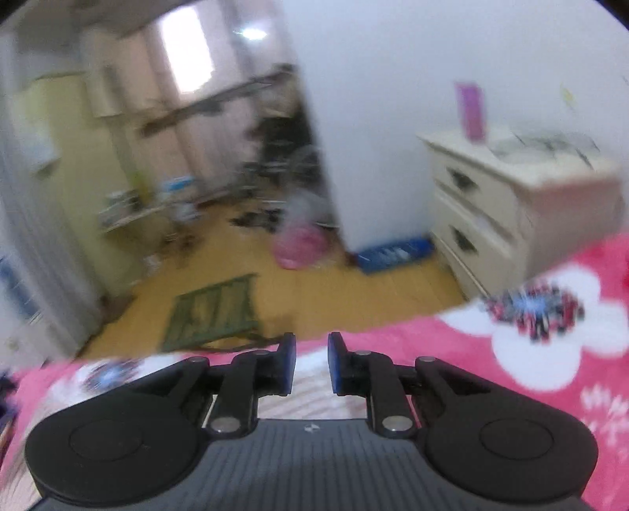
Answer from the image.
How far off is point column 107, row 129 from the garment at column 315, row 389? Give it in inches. Roughly 89.1 inches
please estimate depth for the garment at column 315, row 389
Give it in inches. Roughly 9.6 inches
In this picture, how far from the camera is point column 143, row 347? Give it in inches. Roughly 44.2 inches
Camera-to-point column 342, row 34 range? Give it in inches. Roughly 30.0 inches
